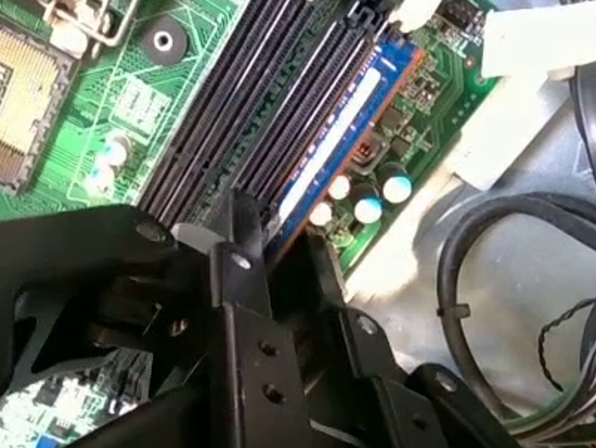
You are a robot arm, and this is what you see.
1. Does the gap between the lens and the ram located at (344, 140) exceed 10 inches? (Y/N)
N
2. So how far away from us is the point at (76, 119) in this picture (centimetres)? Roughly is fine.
Roughly 16 centimetres.
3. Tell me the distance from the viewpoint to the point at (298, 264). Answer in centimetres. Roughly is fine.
About 14 centimetres from the camera.
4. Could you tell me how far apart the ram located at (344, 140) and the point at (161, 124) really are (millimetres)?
Around 54 millimetres, point to point.
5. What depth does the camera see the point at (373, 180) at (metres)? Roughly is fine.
0.17 metres, roughly.
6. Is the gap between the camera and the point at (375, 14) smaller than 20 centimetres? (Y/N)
Y
